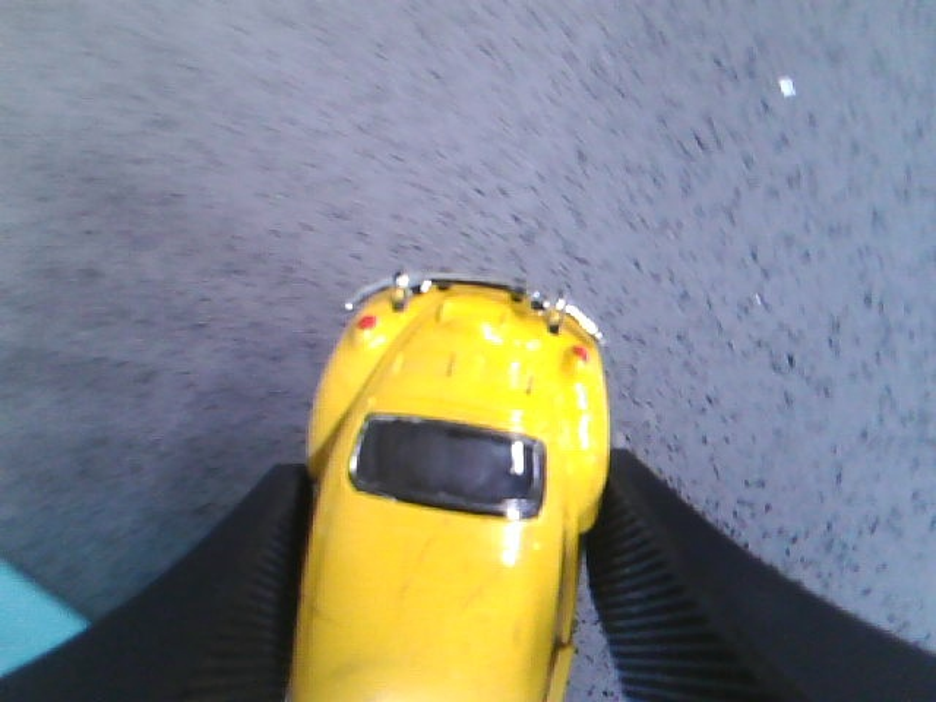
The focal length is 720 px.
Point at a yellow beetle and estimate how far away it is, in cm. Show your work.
Pixel: (459, 423)
Edge pixels: (318, 483), (598, 503)
Size in pixels = √((598 - 318)² + (503 - 483)²) = 281 px
Actual size ≈ 4.0 cm
Distance = focal length × actual size / size in pixels = 720 × 4.0 / 281 = 10.2 cm
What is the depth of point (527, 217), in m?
0.251
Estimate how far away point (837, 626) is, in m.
0.069
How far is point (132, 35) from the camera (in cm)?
29.0
